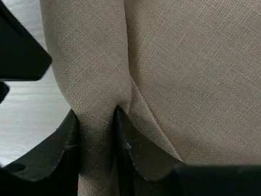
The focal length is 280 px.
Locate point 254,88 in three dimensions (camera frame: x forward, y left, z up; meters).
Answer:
(0.127, -0.054, 0.004)

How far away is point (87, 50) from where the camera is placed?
12.8cm

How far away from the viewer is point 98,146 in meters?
0.138

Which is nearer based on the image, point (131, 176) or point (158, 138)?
point (131, 176)

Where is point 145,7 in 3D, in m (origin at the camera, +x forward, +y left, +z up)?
(0.136, -0.007, 0.045)

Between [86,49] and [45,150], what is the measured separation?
53 mm

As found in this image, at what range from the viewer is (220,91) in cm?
13.2

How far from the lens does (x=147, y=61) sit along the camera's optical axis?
0.141 meters

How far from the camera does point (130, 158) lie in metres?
0.091

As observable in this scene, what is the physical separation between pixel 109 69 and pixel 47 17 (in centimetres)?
3.9

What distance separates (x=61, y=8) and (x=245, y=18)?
81 millimetres

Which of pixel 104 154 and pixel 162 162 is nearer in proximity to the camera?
pixel 162 162

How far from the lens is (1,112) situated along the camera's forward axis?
0.192 m

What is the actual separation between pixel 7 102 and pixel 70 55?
0.087 metres

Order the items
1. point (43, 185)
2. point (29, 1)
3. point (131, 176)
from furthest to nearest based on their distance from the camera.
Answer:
point (29, 1), point (131, 176), point (43, 185)

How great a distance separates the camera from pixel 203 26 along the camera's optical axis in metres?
0.129

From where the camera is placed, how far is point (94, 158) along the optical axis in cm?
13.9

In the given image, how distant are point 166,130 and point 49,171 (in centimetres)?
8.2

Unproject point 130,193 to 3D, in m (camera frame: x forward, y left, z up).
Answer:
(0.092, 0.000, -0.031)

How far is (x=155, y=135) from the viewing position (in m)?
0.146

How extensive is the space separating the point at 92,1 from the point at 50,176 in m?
0.085

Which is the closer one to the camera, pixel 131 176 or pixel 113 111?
pixel 131 176

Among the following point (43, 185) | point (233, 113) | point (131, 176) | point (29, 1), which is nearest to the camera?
point (43, 185)
